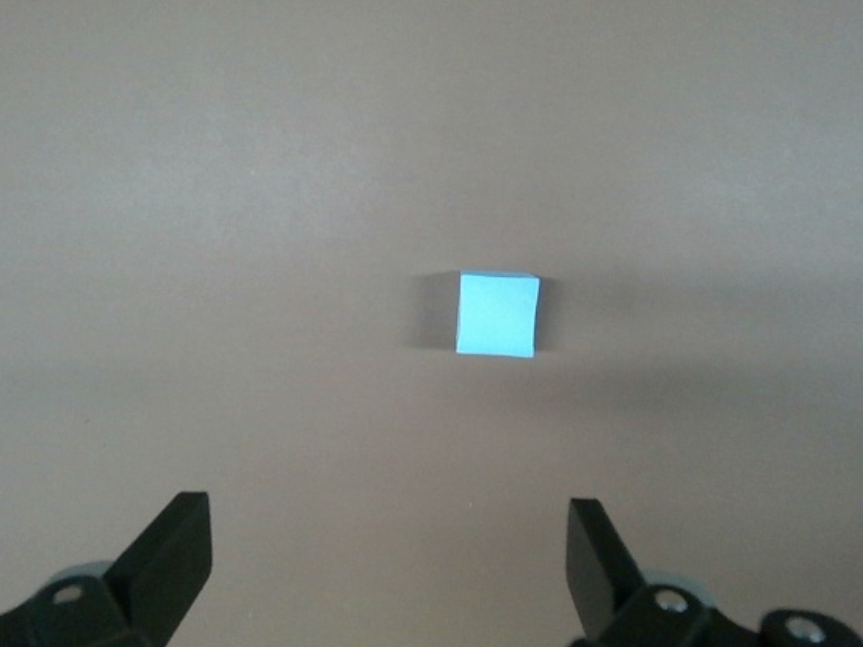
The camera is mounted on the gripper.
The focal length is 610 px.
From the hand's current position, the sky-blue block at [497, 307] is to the right.
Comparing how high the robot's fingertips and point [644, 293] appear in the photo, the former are lower.
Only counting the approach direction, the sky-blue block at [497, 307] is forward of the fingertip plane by 30.5 centimeters.
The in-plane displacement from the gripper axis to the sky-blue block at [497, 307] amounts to 6.3 centimeters to the right and 3.2 centimeters up.
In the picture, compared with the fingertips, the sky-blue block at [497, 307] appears higher.
